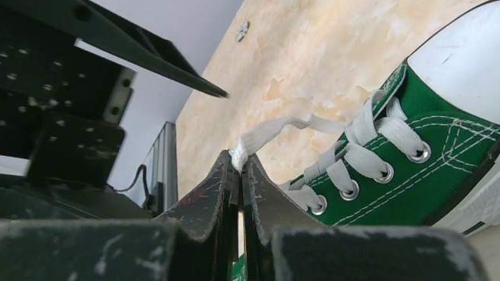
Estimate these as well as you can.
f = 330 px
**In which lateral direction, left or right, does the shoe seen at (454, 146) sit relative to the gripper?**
right

